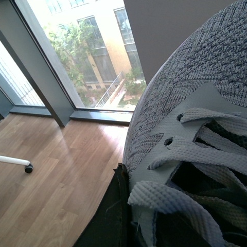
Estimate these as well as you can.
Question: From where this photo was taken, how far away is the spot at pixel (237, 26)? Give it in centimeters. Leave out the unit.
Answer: 10.9

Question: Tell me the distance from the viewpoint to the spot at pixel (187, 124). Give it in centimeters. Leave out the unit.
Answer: 9.0

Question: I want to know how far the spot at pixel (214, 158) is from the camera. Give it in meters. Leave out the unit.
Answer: 0.077

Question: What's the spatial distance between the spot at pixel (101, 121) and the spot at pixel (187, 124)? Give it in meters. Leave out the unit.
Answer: 1.308

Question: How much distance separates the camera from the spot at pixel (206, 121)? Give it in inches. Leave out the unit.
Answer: 3.4

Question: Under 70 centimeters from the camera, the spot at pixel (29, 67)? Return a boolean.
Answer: false

